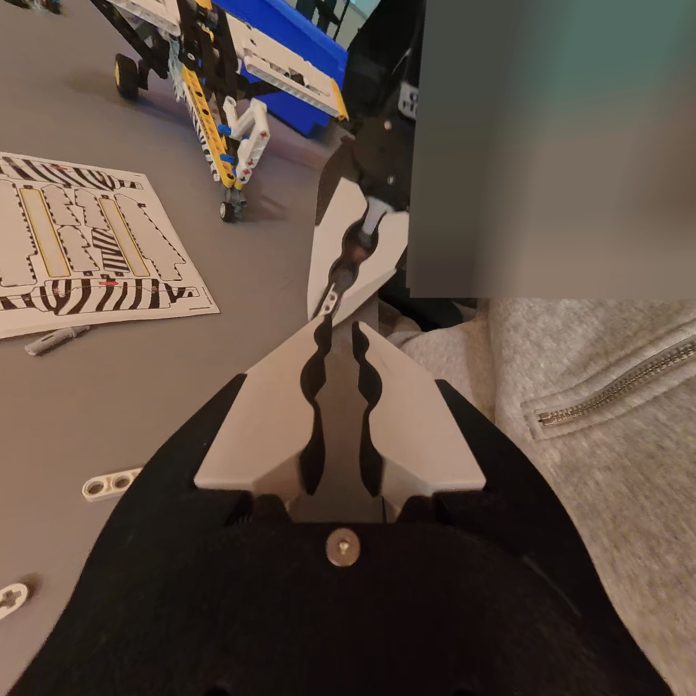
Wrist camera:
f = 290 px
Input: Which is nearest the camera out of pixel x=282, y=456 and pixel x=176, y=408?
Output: pixel x=282, y=456
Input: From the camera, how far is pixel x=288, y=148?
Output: 404 millimetres
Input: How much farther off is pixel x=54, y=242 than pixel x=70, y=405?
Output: 34 millimetres
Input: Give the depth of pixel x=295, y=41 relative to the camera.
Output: 374 millimetres
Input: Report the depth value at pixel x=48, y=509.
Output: 106 millimetres
